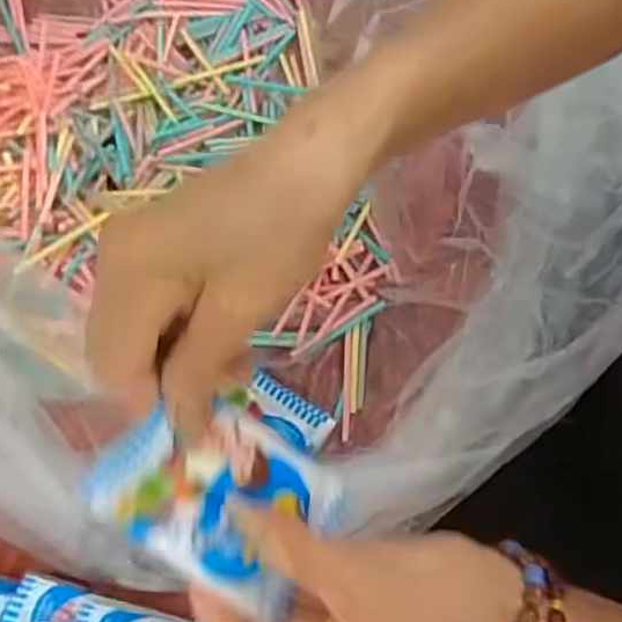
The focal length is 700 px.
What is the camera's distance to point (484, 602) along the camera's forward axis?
27.6cm

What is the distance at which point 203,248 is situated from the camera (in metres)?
0.24

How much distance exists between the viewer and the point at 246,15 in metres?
0.47

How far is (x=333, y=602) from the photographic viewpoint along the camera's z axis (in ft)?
0.90

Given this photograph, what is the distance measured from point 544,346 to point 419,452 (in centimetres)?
8.7

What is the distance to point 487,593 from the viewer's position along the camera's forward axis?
27.6cm

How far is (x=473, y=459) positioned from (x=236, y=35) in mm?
310

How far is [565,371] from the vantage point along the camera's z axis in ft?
1.16

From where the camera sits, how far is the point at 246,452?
0.29 m

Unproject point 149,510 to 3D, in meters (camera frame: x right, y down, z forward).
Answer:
(-0.057, 0.073, 0.259)

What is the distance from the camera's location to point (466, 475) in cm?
36.8

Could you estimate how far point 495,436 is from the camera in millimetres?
361

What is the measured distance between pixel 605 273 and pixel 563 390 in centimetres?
7.8

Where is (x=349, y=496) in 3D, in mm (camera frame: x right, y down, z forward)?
(22, 97, 365)

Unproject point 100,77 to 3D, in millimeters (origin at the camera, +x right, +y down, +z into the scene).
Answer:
(-137, -154, 468)

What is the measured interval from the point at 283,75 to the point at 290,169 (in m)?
0.24
